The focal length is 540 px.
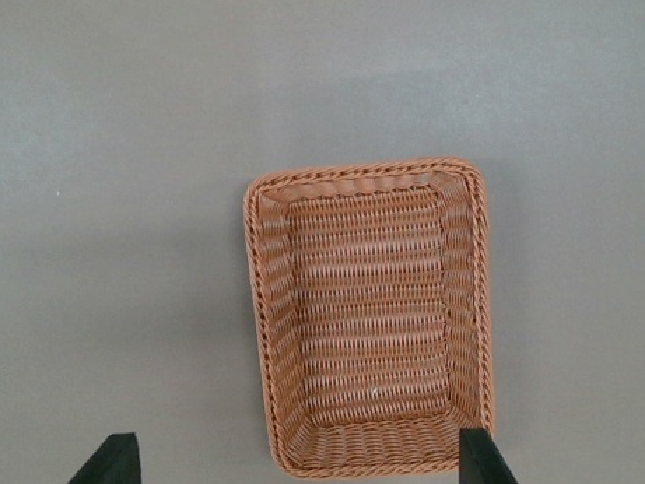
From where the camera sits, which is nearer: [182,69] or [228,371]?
[182,69]

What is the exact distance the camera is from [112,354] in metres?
0.66

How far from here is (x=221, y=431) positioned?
0.66 m

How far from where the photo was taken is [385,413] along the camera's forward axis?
0.64 metres

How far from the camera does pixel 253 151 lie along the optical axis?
60.2 cm

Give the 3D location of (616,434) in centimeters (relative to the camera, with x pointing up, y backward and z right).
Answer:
(-22.7, -62.5, 34.7)

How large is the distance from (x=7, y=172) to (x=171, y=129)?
0.660 feet

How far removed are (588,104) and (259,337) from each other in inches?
16.86

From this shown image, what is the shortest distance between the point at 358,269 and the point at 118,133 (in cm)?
31.0

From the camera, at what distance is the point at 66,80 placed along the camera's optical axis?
60.5cm

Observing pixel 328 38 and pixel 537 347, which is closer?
pixel 328 38

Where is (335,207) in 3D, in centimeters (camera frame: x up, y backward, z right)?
(3.8, -60.0, 1.4)

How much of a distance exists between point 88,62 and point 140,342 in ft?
1.06

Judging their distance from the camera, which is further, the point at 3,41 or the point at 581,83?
the point at 3,41

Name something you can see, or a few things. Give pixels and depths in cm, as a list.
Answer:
- basket [368, 311]: 61.9 cm

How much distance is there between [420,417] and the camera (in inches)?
25.13

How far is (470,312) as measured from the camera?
565 mm

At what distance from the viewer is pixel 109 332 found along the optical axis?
652 mm
